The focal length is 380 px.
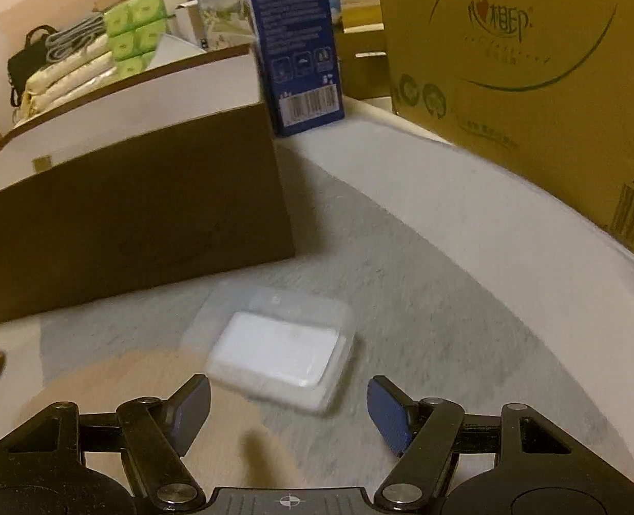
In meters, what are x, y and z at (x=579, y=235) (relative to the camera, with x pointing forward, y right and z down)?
(0.239, 0.196, -0.021)

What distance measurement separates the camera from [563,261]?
0.23 metres

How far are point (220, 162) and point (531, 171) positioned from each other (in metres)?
0.25

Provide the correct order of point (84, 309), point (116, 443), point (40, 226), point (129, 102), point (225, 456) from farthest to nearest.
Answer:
point (129, 102)
point (84, 309)
point (40, 226)
point (225, 456)
point (116, 443)

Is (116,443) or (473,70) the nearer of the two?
(116,443)

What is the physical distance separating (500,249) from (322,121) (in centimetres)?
28.1

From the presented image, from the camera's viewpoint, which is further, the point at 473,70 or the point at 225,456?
the point at 473,70

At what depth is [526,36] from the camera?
224mm

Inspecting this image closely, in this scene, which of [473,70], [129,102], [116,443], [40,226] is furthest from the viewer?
[129,102]

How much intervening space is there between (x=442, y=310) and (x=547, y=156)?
164 mm

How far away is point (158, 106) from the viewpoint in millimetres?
402

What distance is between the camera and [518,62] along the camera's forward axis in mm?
246

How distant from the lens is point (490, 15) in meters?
0.24

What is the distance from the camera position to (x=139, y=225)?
234 millimetres

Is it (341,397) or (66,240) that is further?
(66,240)

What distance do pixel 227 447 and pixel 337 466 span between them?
58 mm

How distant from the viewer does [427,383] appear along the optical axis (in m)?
0.19

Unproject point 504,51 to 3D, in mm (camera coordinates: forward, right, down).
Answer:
(253, 154, -170)

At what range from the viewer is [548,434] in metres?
0.07

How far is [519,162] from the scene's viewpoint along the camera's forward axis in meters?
0.30

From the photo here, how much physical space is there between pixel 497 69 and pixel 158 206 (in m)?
0.29

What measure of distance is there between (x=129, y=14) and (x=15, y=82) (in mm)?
808

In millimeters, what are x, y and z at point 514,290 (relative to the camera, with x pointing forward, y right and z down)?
(228, 130, 19)
